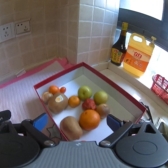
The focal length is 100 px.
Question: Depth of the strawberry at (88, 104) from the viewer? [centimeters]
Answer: It's 28.2 centimeters away.

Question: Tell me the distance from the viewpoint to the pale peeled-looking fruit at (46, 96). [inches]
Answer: It's 12.1 inches away.

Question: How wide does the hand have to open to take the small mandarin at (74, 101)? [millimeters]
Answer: It's about 39 millimeters across.

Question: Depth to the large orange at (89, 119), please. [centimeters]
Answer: Looks like 23.9 centimeters.

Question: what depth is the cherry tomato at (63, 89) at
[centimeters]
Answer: Its depth is about 35.4 centimeters.

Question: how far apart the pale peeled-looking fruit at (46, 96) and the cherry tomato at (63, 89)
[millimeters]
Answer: They're about 71 millimeters apart.

